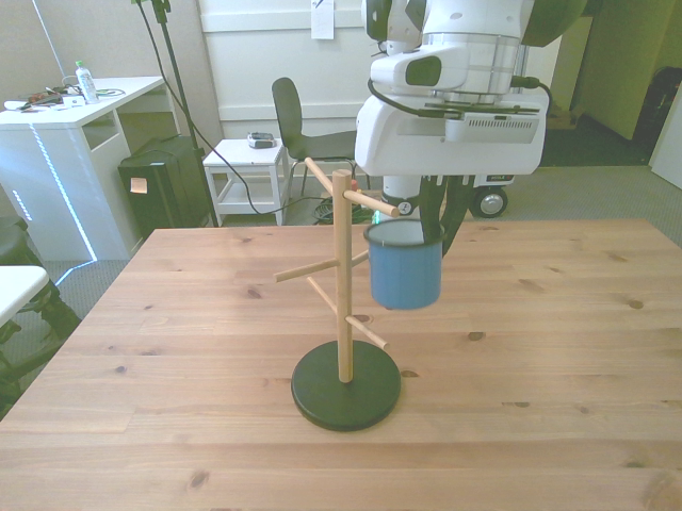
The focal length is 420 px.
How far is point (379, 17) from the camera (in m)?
0.761
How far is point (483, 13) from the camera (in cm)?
34.6
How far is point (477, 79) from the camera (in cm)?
36.5
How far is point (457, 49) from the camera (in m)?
0.358
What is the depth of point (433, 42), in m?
0.372
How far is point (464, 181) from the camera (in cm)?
43.9
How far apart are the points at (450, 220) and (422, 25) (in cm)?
20.6
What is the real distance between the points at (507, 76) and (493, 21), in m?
0.048
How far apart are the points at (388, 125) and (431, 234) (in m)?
0.136
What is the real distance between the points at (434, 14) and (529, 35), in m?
0.136
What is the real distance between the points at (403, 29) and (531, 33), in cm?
39.6
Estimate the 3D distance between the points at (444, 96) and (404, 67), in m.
0.056
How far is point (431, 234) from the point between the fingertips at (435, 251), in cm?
2.9
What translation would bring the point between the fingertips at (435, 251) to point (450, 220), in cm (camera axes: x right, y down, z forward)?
1.0, -3.3, -2.6
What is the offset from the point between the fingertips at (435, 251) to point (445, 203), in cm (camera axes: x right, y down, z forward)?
0.3, -5.1, -3.6
